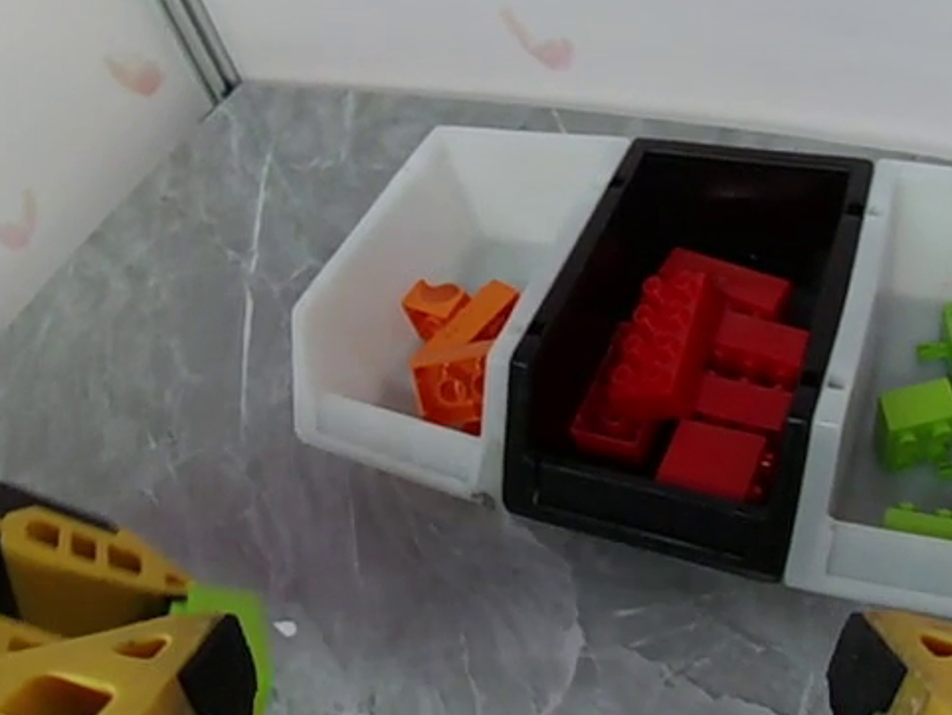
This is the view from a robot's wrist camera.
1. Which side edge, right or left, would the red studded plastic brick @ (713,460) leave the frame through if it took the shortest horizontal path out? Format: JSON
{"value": "right"}
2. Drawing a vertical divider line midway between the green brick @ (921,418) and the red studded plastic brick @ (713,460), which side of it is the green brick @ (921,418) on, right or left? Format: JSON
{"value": "right"}
